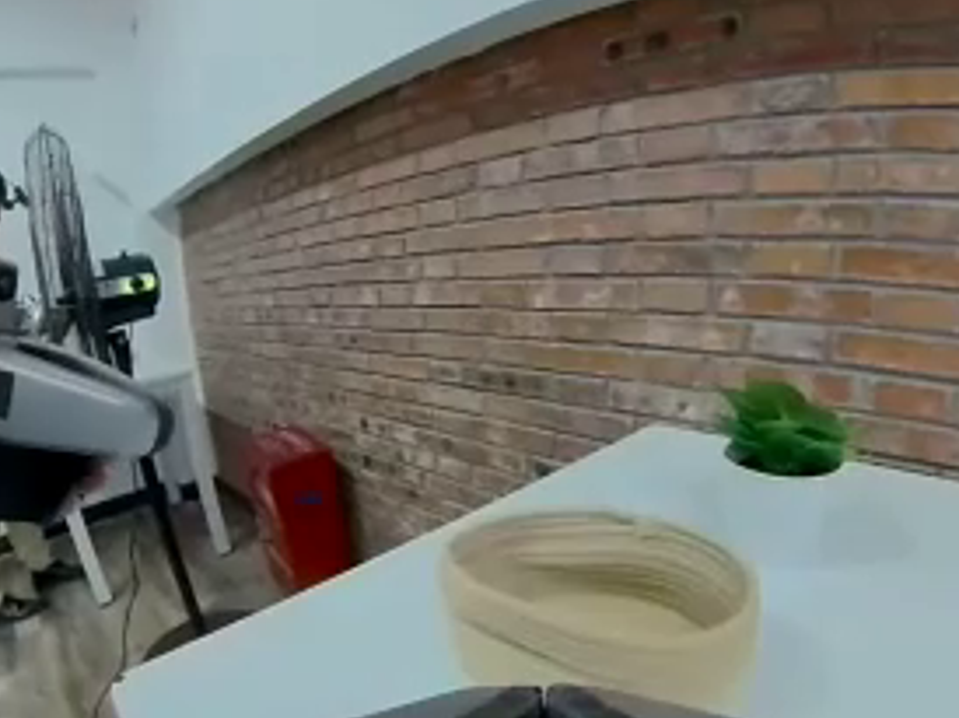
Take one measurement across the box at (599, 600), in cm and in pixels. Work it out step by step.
Physical size ~ 19.8 cm
Opposite edges: (443, 579), (759, 623)
Size in pixels = sqrt((759 - 443)**2 + (623 - 579)**2) = 319 px
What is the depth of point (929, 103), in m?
0.529
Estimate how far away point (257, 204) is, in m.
1.615
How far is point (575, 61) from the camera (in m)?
0.813
